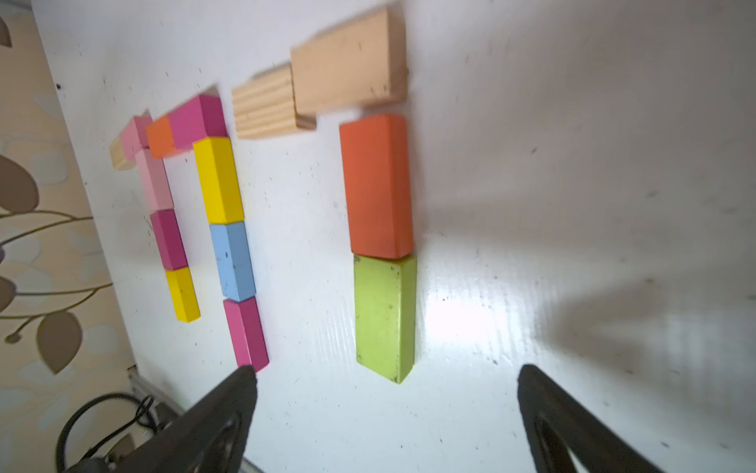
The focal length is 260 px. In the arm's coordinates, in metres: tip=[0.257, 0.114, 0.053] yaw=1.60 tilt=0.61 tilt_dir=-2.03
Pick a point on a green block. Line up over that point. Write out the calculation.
Green block: at (384, 316)
Where the gripper would land: (436, 320)
Error right in the image ≈ -0.022 m
Error up in the image ≈ 0.003 m
Image right, in the arm's axes = (cos(yaw), sin(yaw)) = (cos(1.60), sin(1.60)) = (-0.029, 1.000)
Image up, in the arm's axes = (-sin(yaw), cos(yaw)) = (-1.000, -0.029)
Move = error right × image right + error up × image up = -0.022 × (-0.029, 1.000) + 0.003 × (-1.000, -0.029) = (-0.002, -0.022) m
New position = tip + move = (0.257, 0.114) + (-0.002, -0.022) = (0.255, 0.092) m
Distance to move = √((-0.002)² + (-0.022)²) = 0.022 m
Lined up before the move (within 0.02 m)? 0.022 ≥ 0.02, so no
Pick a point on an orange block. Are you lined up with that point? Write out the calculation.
Orange block: at (378, 183)
Where the gripper would land: (436, 320)
Error right in the image ≈ -0.024 m
Error up in the image ≈ 0.065 m
Image right, in the arm's axes = (cos(yaw), sin(yaw)) = (cos(1.60), sin(1.60)) = (-0.029, 1.000)
Image up, in the arm's axes = (-sin(yaw), cos(yaw)) = (-1.000, -0.029)
Move = error right × image right + error up × image up = -0.024 × (-0.029, 1.000) + 0.065 × (-1.000, -0.029) = (-0.064, -0.026) m
New position = tip + move = (0.257, 0.114) + (-0.064, -0.026) = (0.193, 0.088) m
Distance to move = √((-0.064)² + (-0.026)²) = 0.069 m
Lined up (within 0.02 m)? 0.069 ≥ 0.02, so no
